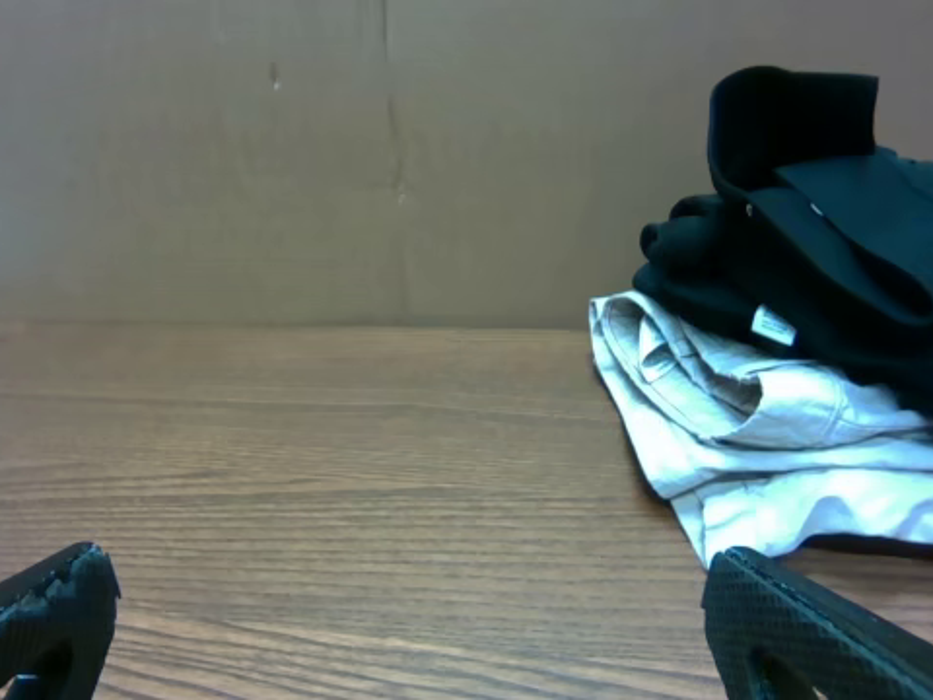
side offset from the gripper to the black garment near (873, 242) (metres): right: 0.225
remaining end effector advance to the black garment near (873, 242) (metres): 0.228
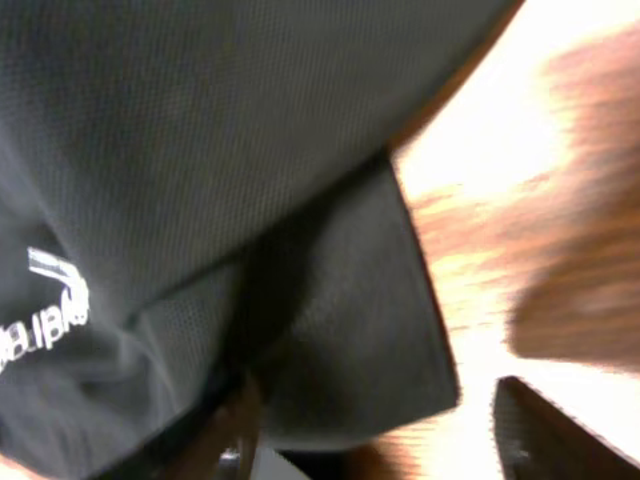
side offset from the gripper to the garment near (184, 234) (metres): left: 0.044
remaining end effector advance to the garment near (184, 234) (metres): 0.020
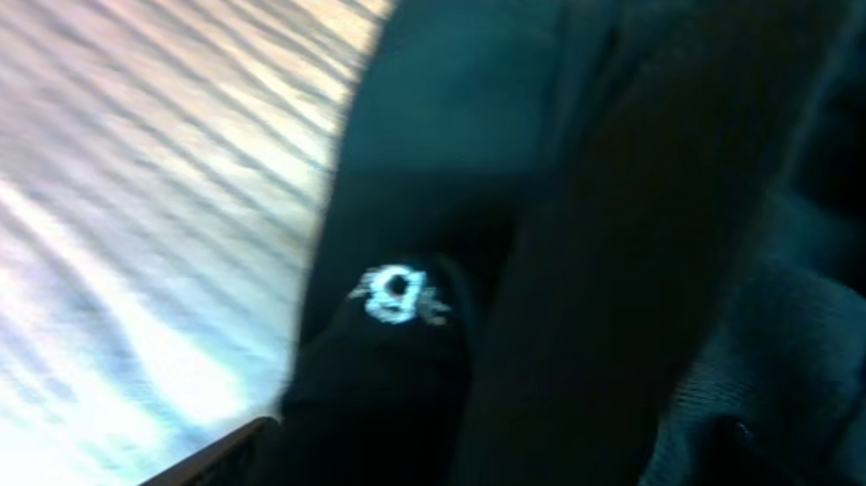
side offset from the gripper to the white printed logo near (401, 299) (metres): left: 0.020
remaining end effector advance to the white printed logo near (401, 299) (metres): 0.018
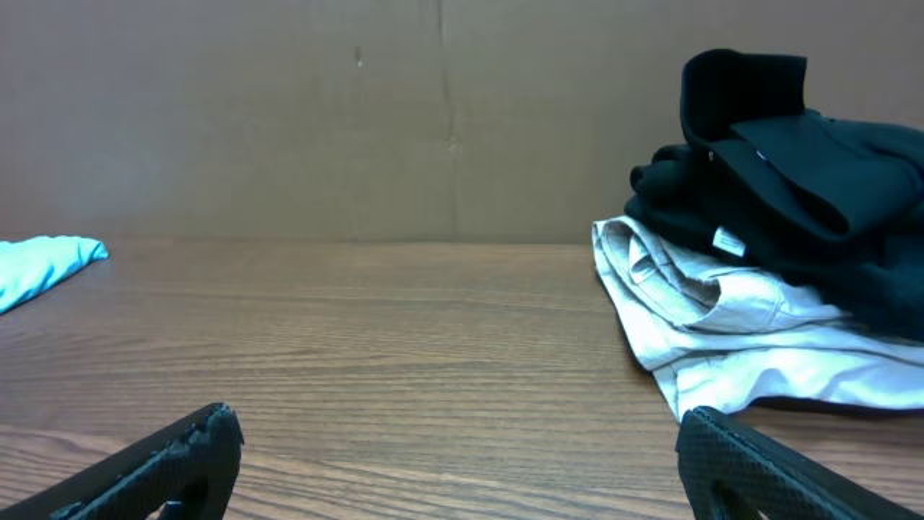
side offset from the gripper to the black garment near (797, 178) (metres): right: 0.223
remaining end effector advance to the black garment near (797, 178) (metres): 0.231
